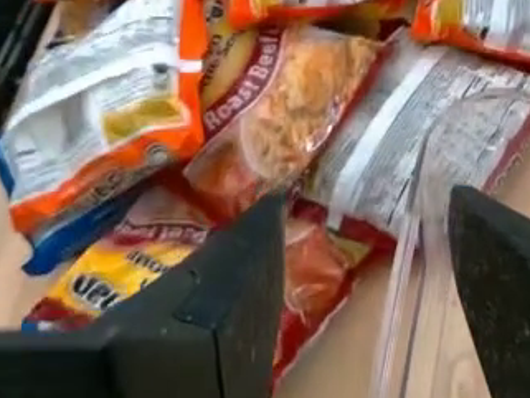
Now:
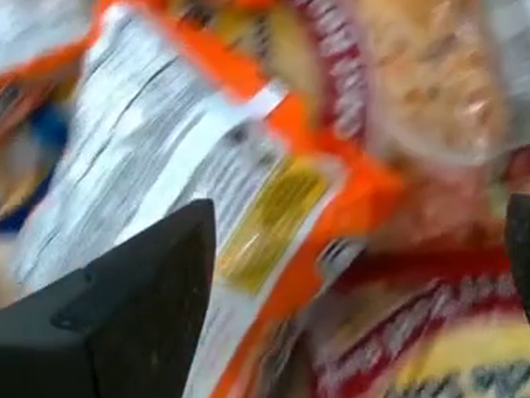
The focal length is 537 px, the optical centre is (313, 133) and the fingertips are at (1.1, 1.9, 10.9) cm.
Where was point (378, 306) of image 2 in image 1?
[175, 216]
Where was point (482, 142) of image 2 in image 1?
[276, 168]
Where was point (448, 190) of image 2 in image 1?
[239, 177]
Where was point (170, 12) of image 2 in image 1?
[205, 0]
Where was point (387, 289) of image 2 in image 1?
[187, 212]
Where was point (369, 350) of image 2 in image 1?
[150, 231]
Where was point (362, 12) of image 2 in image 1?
[284, 66]
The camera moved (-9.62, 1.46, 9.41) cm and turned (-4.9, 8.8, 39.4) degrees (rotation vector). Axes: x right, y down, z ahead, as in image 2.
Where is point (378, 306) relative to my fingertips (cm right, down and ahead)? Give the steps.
Match in image 1: (175, 216)
Lens distortion: small
With the camera's turn undone = (175, 216) rotated by (4.9, -8.8, -39.4) degrees = (165, 273)
Parallax in x = 165 - 378 = -213 px
Pixels from centre = 165 - 313 = -148 px
Depth = (focal length * move right - pixels from centre * move ahead) / parallax = (537 * (-9.62) - (-148) * 9.41) / (-213) = (-5165.94 - (-1392.68)) / (-213) = -3773.26 / (-213) = 17.7 cm
Right of the camera = (x - centre x) * depth / focal length = (378 - 313) * 17.7 / 537 = 2.1 cm
Down from the camera = (y - centre y) * depth / focal length = (306 - 133) * 17.7 / 537 = 5.7 cm
Offset = (right, down, depth) - fingertips = (2.1, 5.7, 17.7) - (1.1, 1.9, 10.9) = (1.0, 3.8, 6.8) cm
Would the fingertips close on that exact spot? no
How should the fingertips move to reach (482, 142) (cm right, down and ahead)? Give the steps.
Match in image 1: (276, 168)
Lens distortion: small
With the camera's turn undone = (276, 168) rotated by (4.9, -8.8, -39.4) degrees = (214, 169)
Parallax in x = 214 - 482 = -268 px
Pixels from centre = 214 - 313 = -99 px
Depth = (focal length * move right - pixels from centre * move ahead) / parallax = (537 * (-9.62) - (-99) * 9.41) / (-268) = (-5165.94 - (-931.59)) / (-268) = -4234.35 / (-268) = 15.8 cm
Right of the camera = (x - centre x) * depth / focal length = (482 - 313) * 15.8 / 537 = 5.0 cm
Down from the camera = (y - centre y) * depth / focal length = (142 - 133) * 15.8 / 537 = 0.3 cm
Offset = (right, down, depth) - fingertips = (5.0, 0.3, 15.8) - (1.1, 1.9, 10.9) = (3.9, -1.6, 4.9) cm
Would the fingertips close on that exact spot? no
